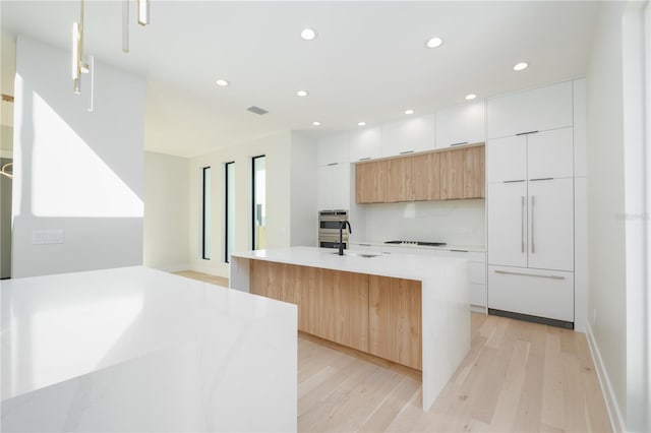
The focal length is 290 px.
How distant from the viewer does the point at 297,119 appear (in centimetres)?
446

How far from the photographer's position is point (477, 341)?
280cm

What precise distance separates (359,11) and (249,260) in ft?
8.31

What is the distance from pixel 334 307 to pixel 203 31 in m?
2.54

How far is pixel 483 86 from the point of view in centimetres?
335

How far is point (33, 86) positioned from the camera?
2.43 metres

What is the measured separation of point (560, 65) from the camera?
289 centimetres

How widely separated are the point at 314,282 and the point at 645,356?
210cm

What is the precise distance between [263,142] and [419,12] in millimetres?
3735

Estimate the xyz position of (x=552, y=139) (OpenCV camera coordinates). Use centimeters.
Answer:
(250, -84, 323)

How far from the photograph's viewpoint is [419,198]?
170 inches

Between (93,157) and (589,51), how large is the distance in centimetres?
461

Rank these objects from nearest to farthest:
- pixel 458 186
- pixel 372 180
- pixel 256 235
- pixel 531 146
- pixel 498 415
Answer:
pixel 498 415
pixel 531 146
pixel 458 186
pixel 372 180
pixel 256 235

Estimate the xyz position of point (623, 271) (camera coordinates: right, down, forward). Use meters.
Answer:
(1.54, 0.29, 1.52)

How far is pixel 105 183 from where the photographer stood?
2783mm

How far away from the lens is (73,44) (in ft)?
4.69

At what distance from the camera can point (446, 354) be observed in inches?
80.0

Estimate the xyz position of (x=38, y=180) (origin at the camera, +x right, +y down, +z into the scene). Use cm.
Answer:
(-238, -30, 244)

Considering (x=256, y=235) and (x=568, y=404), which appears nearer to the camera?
(x=568, y=404)

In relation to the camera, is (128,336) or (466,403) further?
(466,403)

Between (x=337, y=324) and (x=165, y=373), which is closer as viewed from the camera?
(x=165, y=373)

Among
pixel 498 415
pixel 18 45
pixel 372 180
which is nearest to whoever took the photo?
pixel 498 415

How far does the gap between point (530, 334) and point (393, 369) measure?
1708 mm
